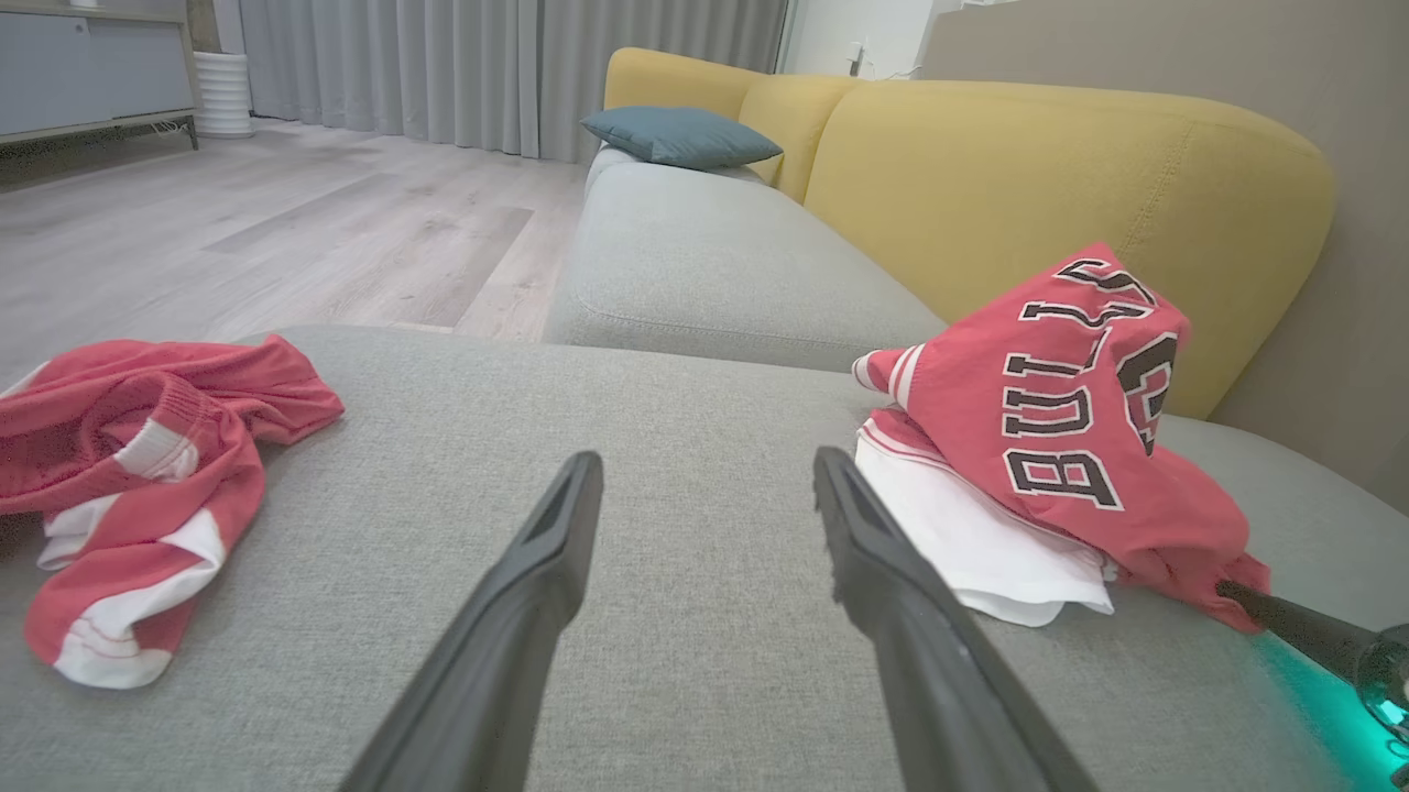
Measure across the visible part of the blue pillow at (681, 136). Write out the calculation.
Real size ≈ 64.3 cm
Opposite edges: (582, 121), (781, 152)
Size in the image = √((781 − 582)² + (152 − 121)²) = 201 px
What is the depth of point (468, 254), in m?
1.649
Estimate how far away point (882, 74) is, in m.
1.847
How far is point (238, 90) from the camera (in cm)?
239.6
